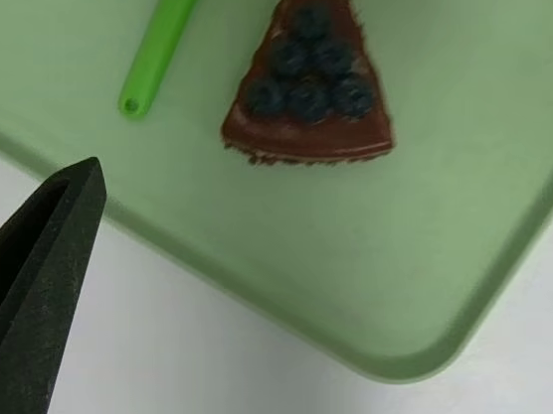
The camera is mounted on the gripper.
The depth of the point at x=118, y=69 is 29.7 centimeters.
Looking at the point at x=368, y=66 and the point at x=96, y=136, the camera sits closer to the point at x=368, y=66.
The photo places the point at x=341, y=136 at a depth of 24.9 centimeters.
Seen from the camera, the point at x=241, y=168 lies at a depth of 29.8 centimeters.
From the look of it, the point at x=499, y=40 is 28.2 centimeters from the camera.
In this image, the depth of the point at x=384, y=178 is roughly 29.4 centimeters.
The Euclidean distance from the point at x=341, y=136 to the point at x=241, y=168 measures 6.5 centimeters.
